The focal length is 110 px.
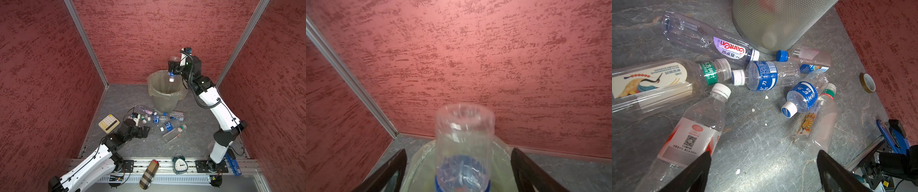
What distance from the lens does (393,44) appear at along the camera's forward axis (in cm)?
38.1

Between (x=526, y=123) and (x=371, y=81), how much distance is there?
74.2cm

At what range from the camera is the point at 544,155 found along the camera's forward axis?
0.480 meters

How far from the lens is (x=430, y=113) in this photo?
0.564 meters

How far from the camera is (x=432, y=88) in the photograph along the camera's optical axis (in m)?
0.457

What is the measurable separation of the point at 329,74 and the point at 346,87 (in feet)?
0.250

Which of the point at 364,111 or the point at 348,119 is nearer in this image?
the point at 348,119

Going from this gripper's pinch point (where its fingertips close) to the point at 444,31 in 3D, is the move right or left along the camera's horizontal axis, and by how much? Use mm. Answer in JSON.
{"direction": "left", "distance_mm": 36}

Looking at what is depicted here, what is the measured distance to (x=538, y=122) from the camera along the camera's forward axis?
16.60 inches

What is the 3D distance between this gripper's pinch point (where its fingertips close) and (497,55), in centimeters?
29.4

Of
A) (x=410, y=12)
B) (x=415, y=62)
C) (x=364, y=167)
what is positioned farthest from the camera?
(x=364, y=167)

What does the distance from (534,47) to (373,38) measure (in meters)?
0.520

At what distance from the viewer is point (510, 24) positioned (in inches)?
10.49

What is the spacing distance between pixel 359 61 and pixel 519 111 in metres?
0.703

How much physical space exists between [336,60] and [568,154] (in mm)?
1108

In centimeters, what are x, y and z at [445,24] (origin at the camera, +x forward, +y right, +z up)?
(30.1, -3.2, 18.0)

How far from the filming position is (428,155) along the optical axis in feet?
0.986

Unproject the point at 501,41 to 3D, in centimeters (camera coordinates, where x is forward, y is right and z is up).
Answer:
(29.1, 12.0, 13.2)

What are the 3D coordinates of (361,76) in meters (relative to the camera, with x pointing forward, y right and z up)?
(0.541, -0.480, 0.077)

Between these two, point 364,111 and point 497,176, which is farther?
point 364,111

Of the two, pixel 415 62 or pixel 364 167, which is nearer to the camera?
pixel 415 62

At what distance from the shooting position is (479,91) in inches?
15.89

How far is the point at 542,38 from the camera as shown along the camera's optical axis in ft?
0.880

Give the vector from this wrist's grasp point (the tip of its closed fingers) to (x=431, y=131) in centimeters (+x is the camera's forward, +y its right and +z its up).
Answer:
(57.5, -15.4, -17.4)

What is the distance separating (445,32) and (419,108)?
1.251ft

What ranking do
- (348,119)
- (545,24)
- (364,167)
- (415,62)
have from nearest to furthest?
(545,24)
(415,62)
(348,119)
(364,167)

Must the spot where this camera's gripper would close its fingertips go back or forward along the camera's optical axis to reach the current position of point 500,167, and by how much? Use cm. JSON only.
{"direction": "forward", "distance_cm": 19.2}
